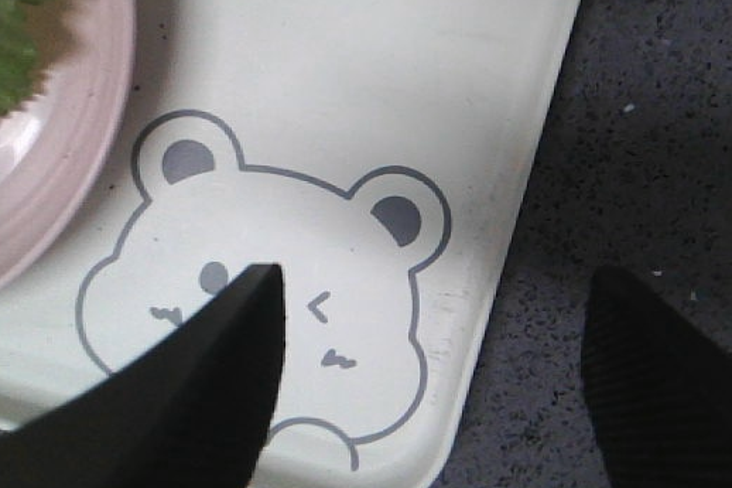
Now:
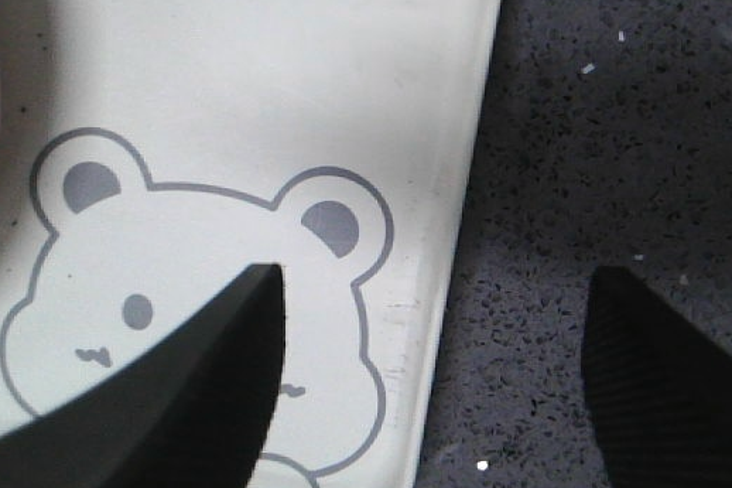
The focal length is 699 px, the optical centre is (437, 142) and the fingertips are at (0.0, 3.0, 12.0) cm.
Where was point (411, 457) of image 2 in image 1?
[449, 431]
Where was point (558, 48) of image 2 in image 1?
[606, 88]
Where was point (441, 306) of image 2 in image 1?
[491, 297]
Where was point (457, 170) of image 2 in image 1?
[513, 182]
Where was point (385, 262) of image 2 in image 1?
[440, 255]
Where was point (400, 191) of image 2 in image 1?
[460, 194]
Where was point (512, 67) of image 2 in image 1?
[565, 99]
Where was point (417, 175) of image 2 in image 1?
[477, 183]
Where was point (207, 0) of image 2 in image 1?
[313, 12]
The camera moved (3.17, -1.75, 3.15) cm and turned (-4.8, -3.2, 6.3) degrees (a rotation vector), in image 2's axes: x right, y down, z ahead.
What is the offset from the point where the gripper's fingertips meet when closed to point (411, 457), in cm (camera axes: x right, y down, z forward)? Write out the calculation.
Match in image 1: (449, 431)
Lens distortion: small
Without the rotation = (449, 431) rotated by (4.8, 3.2, -6.3) degrees = (515, 361)
Disparity in x = 515 − 411 = 104 px
Pixels from centre = 515 − 437 = 78 px
Depth = (focal length × move right − pixels from centre × move ahead) / disparity = (699 × 3.17 − 78 × 3.15) / 104 = (2215.83 − 245.7) / 104 = 1970.13 / 104 = 18.9 cm
Right of the camera = (x − centre x) × depth / focal length = (411 − 437) × 18.9 / 699 = -0.7 cm
Down from the camera = (y − centre y) × depth / focal length = (457 − 142) × 18.9 / 699 = 8.5 cm
From the fingertips = (right, down, depth) − fingertips = (-0.7, 8.5, 18.9) − (0.0, 3.0, 12.0) = (-0.7, 5.5, 6.9) cm
Is that point where the fingertips would close? no
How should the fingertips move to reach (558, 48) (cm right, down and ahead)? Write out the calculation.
Match in image 1: (606, 88)
Lens distortion: small
Without the rotation = (606, 88) rotated by (4.8, 3.2, -6.3) degrees = (640, 6)
Disparity in x = 640 − 558 = 82 px
Pixels from centre = 640 − 437 = 203 px
Depth = (focal length × move right − pixels from centre × move ahead) / disparity = (699 × 3.17 − 203 × 3.15) / 82 = (2215.83 − 639.45) / 82 = 1576.38 / 82 = 19.2 cm
Right of the camera = (x − centre x) × depth / focal length = (558 − 437) × 19.2 / 699 = 3.3 cm
Down from the camera = (y − centre y) × depth / focal length = (48 − 142) × 19.2 / 699 = -2.6 cm
From the fingertips = (right, down, depth) − fingertips = (3.3, -2.6, 19.2) − (0.0, 3.0, 12.0) = (3.3, -5.6, 7.2) cm
Is that point where the fingertips would close? no
